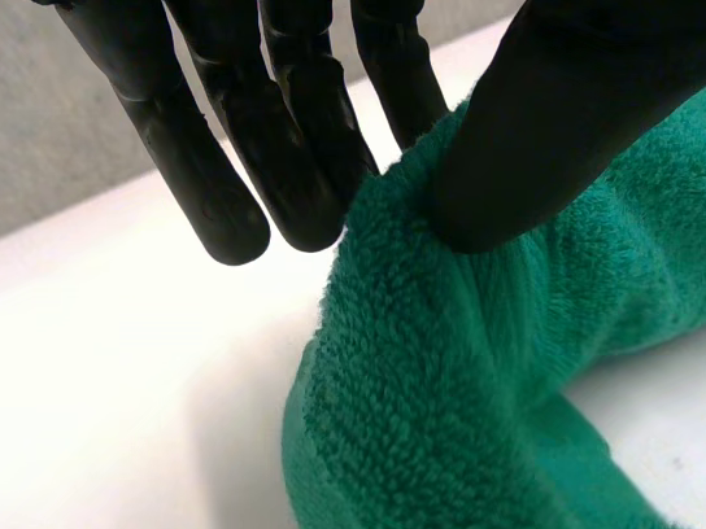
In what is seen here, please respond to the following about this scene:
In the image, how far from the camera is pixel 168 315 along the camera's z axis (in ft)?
1.199

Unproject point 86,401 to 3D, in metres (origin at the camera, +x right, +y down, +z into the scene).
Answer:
(-0.161, 0.083, 0.312)

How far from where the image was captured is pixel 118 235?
0.499 metres

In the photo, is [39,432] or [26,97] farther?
[26,97]

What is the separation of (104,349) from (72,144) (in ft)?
1.115

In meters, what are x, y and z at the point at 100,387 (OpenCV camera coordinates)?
(-0.156, 0.076, 0.320)

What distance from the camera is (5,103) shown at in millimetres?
542

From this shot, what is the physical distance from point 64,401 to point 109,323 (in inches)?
2.86

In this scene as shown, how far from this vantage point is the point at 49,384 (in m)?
0.333

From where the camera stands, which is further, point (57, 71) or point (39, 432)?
point (57, 71)

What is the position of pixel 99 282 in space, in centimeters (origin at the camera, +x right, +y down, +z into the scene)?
(-21.2, 1.5, 43.1)

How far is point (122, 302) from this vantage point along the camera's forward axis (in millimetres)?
394

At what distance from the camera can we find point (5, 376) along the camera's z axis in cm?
35.3

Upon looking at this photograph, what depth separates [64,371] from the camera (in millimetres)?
341

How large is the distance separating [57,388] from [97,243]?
0.678ft

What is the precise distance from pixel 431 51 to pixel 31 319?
0.602 m

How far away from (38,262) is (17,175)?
0.142m

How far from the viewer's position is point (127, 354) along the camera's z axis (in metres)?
0.341

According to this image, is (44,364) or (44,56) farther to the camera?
(44,56)

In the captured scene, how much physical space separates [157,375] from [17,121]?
1.326 ft

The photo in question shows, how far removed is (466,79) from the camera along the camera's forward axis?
2.021ft
